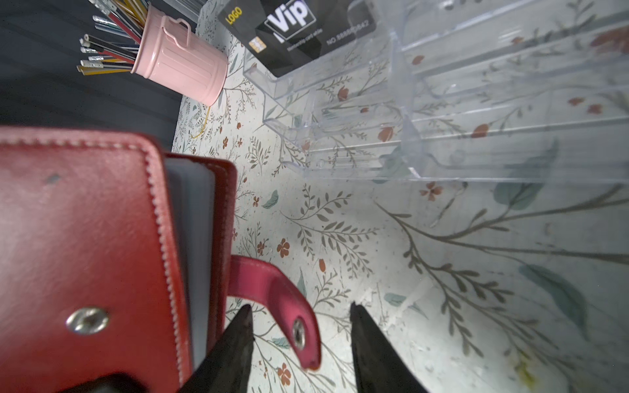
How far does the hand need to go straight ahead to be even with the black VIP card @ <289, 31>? Roughly 9.6cm.
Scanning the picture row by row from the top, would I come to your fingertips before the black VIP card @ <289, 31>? No.
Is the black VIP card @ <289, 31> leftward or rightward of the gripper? Left.
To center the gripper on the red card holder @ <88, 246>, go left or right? Left.
